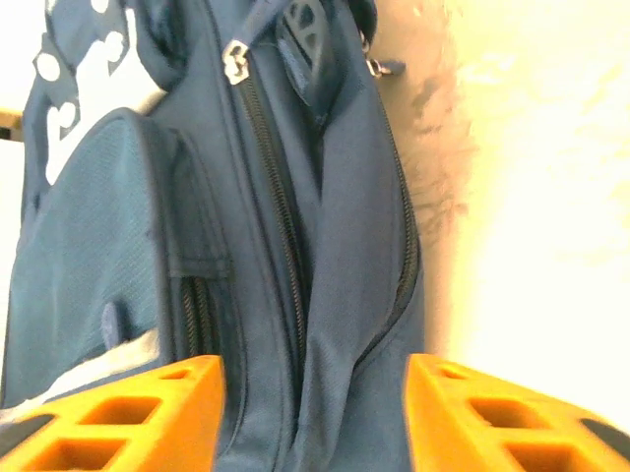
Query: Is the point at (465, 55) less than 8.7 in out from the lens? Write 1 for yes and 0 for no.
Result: 1
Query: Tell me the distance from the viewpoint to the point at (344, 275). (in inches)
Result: 5.2
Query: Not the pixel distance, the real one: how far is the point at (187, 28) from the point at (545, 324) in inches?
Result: 7.7
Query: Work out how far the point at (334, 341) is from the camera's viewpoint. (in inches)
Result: 5.0
